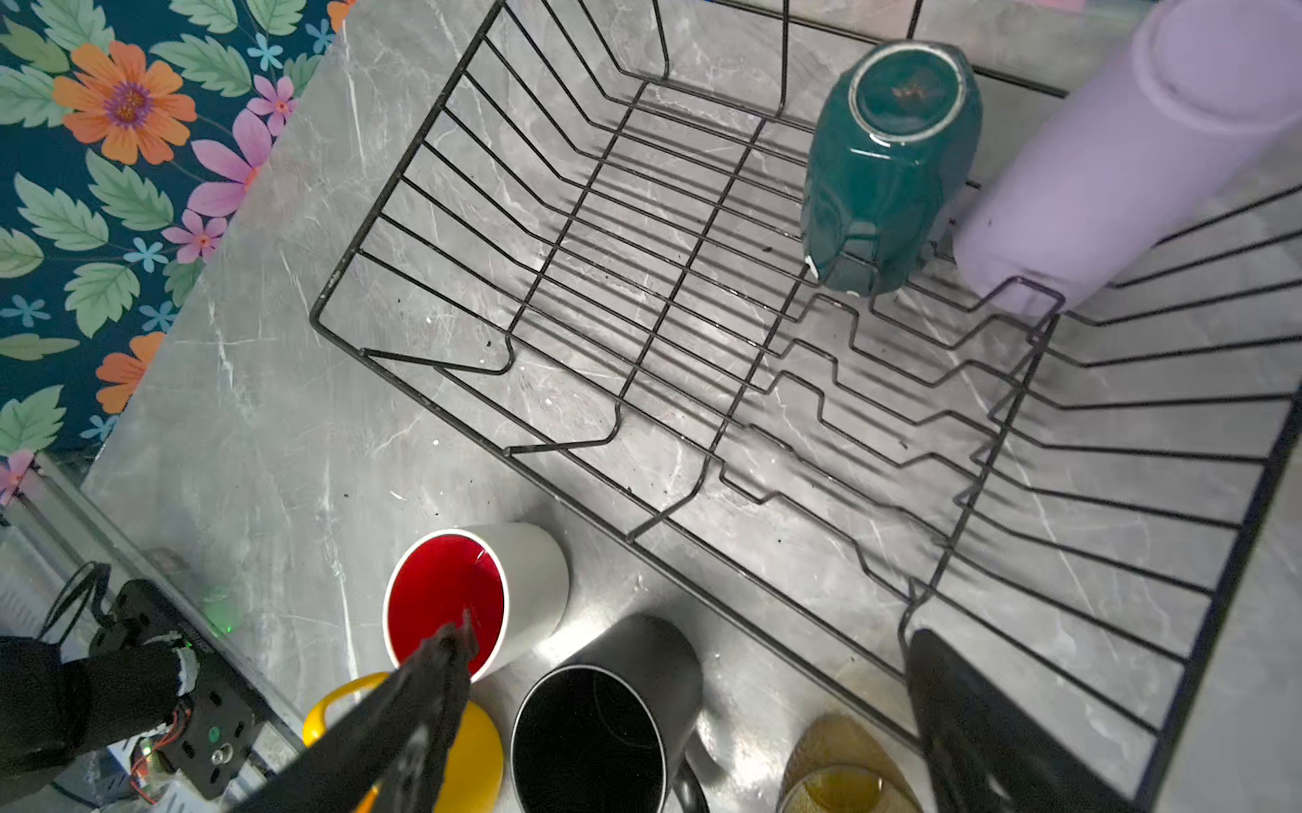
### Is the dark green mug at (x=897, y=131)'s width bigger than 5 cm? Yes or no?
Yes

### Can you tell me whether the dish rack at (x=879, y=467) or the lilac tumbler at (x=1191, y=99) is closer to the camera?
For the dish rack at (x=879, y=467) versus the lilac tumbler at (x=1191, y=99), closer to the camera is the lilac tumbler.

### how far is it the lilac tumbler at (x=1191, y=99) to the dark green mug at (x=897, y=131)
The dark green mug at (x=897, y=131) lies at a distance from the lilac tumbler at (x=1191, y=99) of about 9.4 cm.

